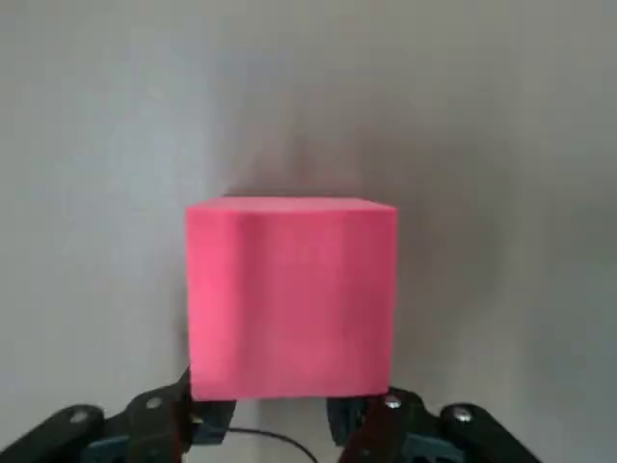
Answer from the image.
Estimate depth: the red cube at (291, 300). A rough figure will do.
Its depth is about 10cm.
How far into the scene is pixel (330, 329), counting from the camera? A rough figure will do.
10cm.
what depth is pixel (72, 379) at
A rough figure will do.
It's 17cm away.
